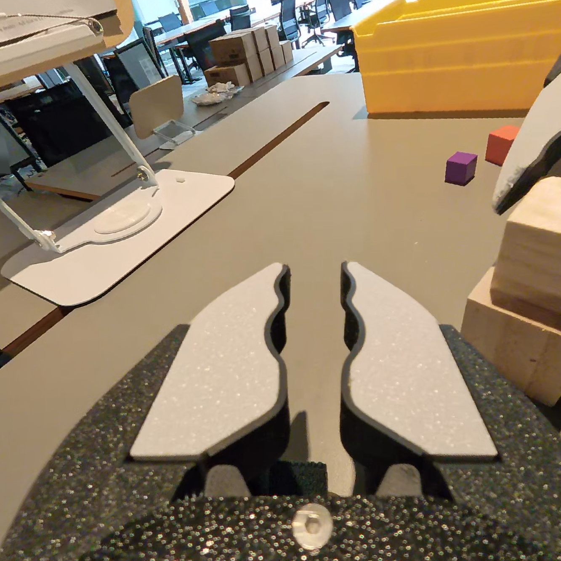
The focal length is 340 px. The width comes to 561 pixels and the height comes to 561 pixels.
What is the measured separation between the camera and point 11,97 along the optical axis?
11.729 ft

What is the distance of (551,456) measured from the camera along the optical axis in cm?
5.6

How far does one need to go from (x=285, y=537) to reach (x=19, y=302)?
0.375m

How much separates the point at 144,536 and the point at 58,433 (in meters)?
0.210

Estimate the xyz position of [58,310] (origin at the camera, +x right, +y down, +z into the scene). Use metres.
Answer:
(-0.188, 0.028, 0.320)

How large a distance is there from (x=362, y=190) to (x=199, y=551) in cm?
33.3

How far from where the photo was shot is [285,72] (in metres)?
2.615

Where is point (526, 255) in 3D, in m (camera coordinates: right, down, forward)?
(0.100, -0.010, 0.125)

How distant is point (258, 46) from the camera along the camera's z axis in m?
2.541

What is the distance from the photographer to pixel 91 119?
227.1 centimetres

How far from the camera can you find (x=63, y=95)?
8.274 ft

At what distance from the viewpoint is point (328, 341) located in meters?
0.214

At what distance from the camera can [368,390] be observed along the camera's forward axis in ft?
0.241

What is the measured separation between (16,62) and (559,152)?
1.352 feet

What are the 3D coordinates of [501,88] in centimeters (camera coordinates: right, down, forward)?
(26.8, -22.7, 38.6)

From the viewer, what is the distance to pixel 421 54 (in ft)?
1.318

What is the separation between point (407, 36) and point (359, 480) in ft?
1.527
